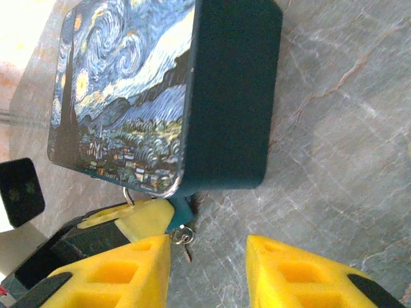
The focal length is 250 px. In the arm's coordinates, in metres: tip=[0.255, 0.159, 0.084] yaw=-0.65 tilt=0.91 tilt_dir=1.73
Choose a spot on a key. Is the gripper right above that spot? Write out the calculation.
Key: pixel (183, 240)
Going straight down, the gripper lands at: (293, 223)
Offset right in the image ≈ -0.090 m
Offset up in the image ≈ -0.022 m
Image right, in the arm's axes = (cos(yaw), sin(yaw)) = (cos(-0.65), sin(-0.65)) = (0.796, -0.605)
Image up, in the arm's axes = (-sin(yaw), cos(yaw)) = (0.605, 0.796)
Move = offset right · image right + offset up · image up = -0.090 · (0.796, -0.605) + (-0.022) · (0.605, 0.796) = (-0.085, 0.037) m
Goal = tip + move = (0.255, 0.159) + (-0.085, 0.037) = (0.170, 0.196) m
Distance to move = √((-0.085)² + 0.037²) = 0.093 m
Lined up (within 0.02 m)? 0.093 ≥ 0.02, so no
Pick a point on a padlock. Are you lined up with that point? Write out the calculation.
Padlock: pixel (181, 210)
Going straight down, the gripper lands at: (293, 223)
Offset right in the image ≈ -0.080 m
Offset up in the image ≈ 0.003 m
Image right, in the arm's axes = (cos(yaw), sin(yaw)) = (cos(-0.65), sin(-0.65)) = (0.796, -0.605)
Image up, in the arm's axes = (-sin(yaw), cos(yaw)) = (0.605, 0.796)
Move = offset right · image right + offset up · image up = -0.080 · (0.796, -0.605) + 0.003 · (0.605, 0.796) = (-0.062, 0.051) m
Goal = tip + move = (0.255, 0.159) + (-0.062, 0.051) = (0.193, 0.210) m
Distance to move = √((-0.062)² + 0.051²) = 0.080 m
Lined up (within 0.02 m)? 0.080 ≥ 0.02, so no
